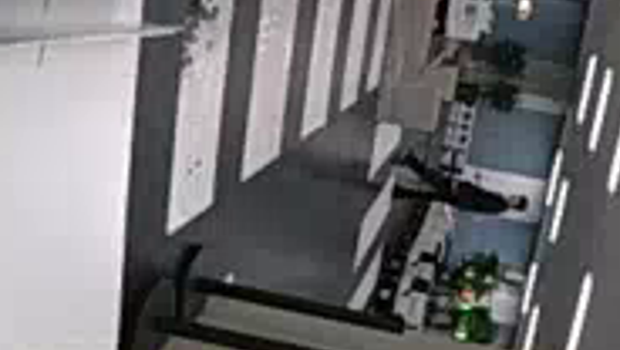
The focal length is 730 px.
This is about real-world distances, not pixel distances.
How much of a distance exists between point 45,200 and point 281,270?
393.7 centimetres

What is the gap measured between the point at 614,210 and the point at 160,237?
6.668 m

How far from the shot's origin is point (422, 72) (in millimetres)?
8055

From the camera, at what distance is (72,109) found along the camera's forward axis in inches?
23.43

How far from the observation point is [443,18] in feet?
29.862

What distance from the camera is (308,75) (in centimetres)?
414.6

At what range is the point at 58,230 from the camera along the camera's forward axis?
62.0cm

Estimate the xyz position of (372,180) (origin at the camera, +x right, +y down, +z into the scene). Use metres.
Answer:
(0.650, 0.047, 7.345)

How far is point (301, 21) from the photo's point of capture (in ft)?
12.439

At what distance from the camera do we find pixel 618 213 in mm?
7745

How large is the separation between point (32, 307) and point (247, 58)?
8.590 feet

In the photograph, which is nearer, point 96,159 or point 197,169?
point 96,159

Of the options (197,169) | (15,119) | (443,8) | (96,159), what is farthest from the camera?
(443,8)

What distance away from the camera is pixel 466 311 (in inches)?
438.58

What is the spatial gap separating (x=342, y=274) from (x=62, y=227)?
616.2 cm

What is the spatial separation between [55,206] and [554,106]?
13173mm

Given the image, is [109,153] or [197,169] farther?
[197,169]

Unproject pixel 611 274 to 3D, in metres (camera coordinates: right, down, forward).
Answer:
(3.239, 1.071, 7.522)

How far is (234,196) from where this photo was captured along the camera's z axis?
3385mm

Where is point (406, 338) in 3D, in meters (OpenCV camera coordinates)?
(0.435, 0.723, 3.234)

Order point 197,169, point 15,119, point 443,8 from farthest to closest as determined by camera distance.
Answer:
point 443,8, point 197,169, point 15,119

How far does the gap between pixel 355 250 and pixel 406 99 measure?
1552 millimetres
